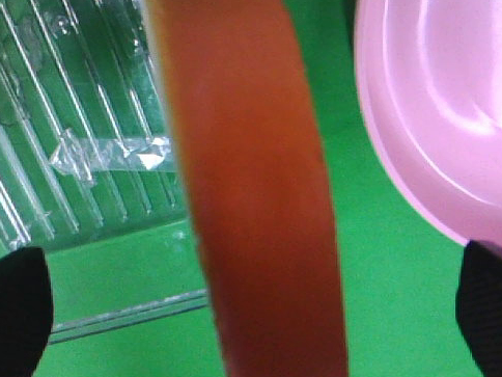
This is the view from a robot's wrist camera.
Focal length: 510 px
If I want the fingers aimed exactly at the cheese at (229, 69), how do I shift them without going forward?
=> left 0.4 cm, up 5.7 cm
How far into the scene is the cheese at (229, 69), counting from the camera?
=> approx. 7.3 cm
